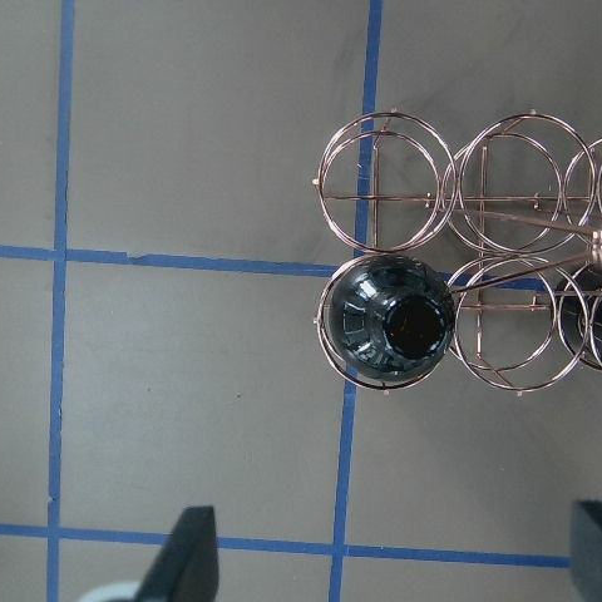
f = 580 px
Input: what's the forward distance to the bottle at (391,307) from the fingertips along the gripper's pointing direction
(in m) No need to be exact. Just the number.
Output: 0.07
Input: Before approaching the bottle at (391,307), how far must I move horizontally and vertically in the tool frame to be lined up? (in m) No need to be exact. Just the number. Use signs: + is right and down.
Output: (0.01, -0.05)
